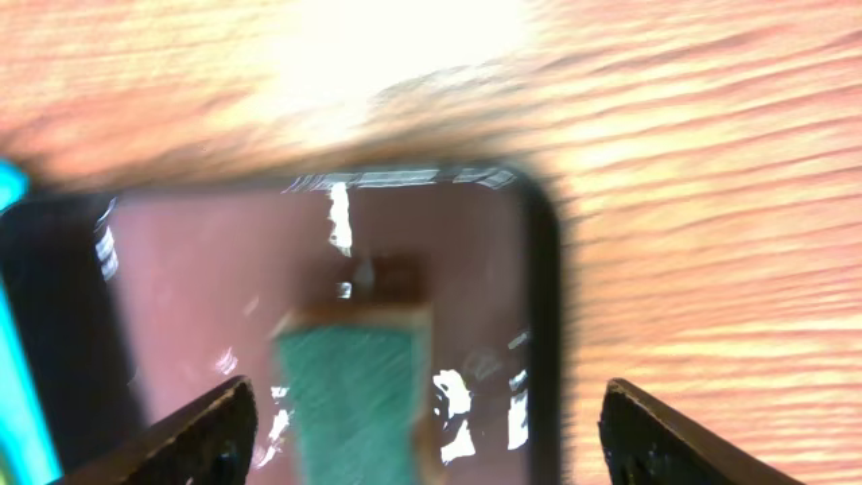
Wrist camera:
Input: left or right to line up w/ the green sponge?
Output: left
Input: From the fingertips, how far forward (along the gripper axis) is the green sponge? In centimetres, please. Number only.
Output: 6.0
